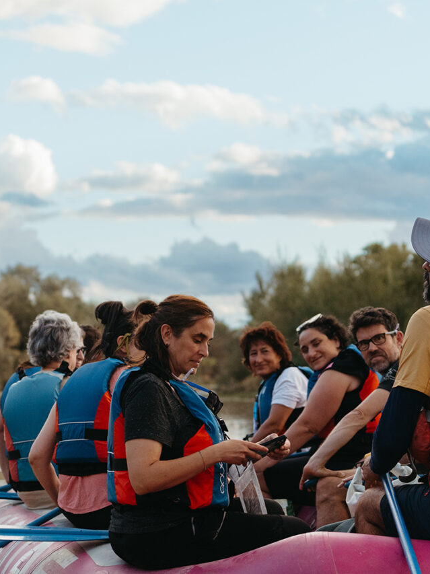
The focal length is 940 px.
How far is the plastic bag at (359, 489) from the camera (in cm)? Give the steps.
Edge pixels: (346, 504), (412, 468)
True size ≈ 31.0 cm
Apparent size = √((412 − 346)² + (504 − 468)²) = 75 px
Depth = focal length × true size / apparent size = 940 × 31.0 / 75 = 388.5 cm
